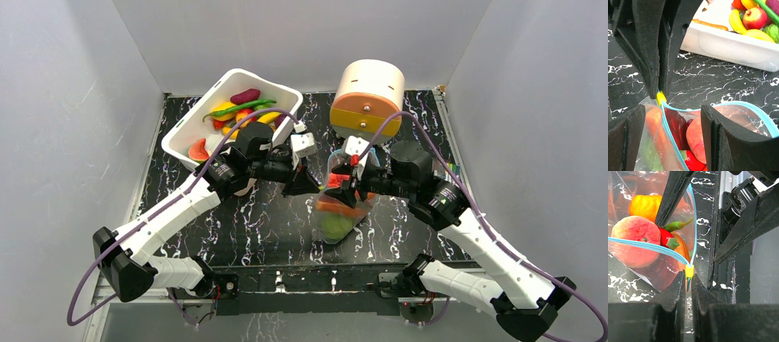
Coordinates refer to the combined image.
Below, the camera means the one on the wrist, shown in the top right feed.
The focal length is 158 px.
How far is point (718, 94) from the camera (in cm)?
48.2
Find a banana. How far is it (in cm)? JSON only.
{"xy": [735, 21], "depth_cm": 56.0}
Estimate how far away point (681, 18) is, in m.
0.12
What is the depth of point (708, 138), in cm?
12.5
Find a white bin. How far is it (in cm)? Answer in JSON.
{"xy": [745, 49], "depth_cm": 42.7}
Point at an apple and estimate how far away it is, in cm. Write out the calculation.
Position in the image: (755, 17)
Endpoints: (742, 18), (766, 17)
Size in the image = sqrt((766 - 742)**2 + (18 - 17)**2) = 24 px
True size ~ 7.4 cm
Distance = focal length * true size / size in the image = 158 * 7.4 / 24 = 48.7 cm
